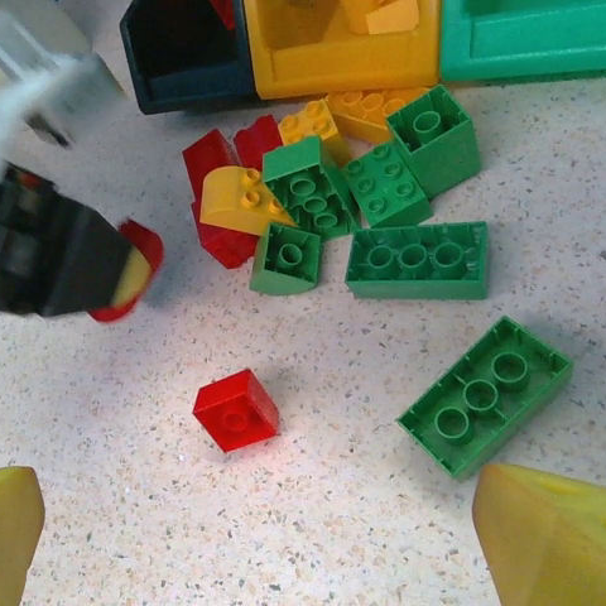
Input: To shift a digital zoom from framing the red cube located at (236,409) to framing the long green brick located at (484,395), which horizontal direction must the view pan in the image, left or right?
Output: Right
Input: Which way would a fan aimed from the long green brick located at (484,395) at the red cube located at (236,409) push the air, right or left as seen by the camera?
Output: Left
